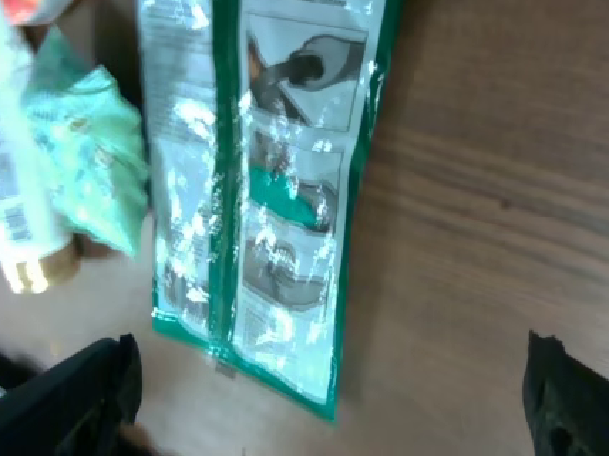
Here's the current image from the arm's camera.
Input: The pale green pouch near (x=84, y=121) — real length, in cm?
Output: I'd say 12.9 centimetres.
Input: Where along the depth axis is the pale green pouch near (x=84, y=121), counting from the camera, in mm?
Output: The pale green pouch near (x=84, y=121) sits about 222 millimetres away.
